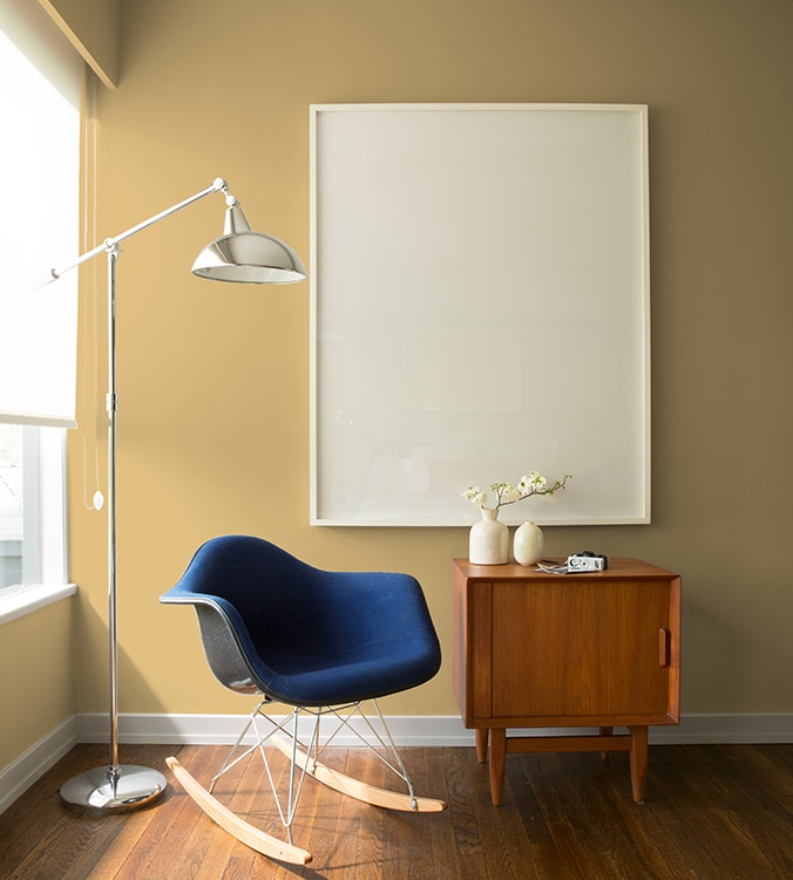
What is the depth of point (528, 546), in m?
3.04
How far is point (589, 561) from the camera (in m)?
2.92
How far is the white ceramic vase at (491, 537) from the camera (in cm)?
306.1
